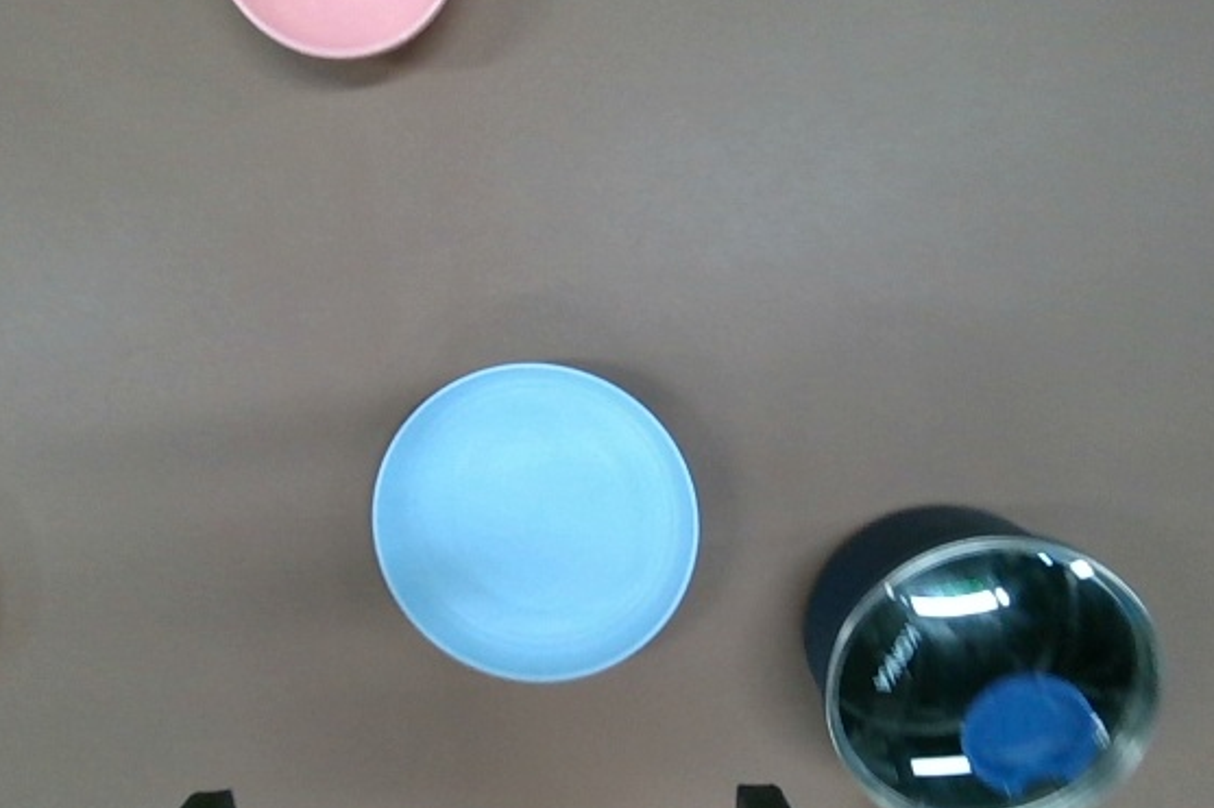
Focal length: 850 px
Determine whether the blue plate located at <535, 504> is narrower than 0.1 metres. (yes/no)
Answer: no
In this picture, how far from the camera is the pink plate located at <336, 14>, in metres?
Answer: about 0.444 metres
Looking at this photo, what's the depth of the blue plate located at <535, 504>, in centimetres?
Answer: about 52.3 centimetres
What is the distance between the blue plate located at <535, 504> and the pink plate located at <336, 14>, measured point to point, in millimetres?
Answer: about 292 millimetres
